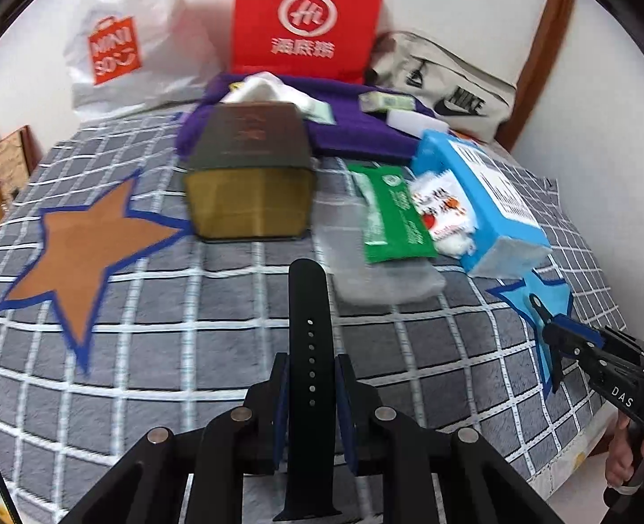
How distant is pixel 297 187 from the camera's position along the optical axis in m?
0.158

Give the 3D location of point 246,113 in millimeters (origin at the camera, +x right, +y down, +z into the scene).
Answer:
(-57, -118, 187)

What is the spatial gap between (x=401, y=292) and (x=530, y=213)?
0.526 feet

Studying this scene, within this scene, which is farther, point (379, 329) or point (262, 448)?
point (379, 329)

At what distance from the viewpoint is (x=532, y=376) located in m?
0.159

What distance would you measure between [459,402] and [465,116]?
520 millimetres

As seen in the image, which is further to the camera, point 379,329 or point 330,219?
point 330,219

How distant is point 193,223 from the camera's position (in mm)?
167

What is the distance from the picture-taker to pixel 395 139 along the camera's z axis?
26.8cm

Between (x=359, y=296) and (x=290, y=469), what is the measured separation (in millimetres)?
113

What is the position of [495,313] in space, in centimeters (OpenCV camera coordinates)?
(14.1, 3.8, 18.7)

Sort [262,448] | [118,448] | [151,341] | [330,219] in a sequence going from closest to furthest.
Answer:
[262,448] < [118,448] < [151,341] < [330,219]

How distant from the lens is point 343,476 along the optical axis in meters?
0.104

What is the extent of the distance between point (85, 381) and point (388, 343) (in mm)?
186

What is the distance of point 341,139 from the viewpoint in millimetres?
258

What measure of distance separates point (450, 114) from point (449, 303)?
0.431 meters

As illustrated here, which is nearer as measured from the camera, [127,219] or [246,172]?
[246,172]

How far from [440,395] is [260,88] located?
0.302 m

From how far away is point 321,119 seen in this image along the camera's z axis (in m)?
0.299

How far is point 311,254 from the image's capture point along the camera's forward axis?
0.614 ft

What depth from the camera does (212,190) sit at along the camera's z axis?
14.8 centimetres

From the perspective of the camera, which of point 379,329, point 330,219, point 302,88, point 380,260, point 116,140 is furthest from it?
point 302,88

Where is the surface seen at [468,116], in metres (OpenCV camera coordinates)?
(0.292, -0.298, 0.436)
